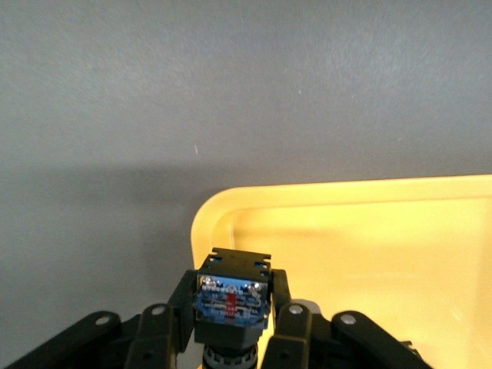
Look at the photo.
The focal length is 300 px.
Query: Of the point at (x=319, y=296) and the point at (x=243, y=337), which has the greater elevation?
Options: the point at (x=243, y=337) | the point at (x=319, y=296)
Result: the point at (x=243, y=337)
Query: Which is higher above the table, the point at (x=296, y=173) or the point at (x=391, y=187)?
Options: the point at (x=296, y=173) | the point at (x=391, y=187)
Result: the point at (x=391, y=187)
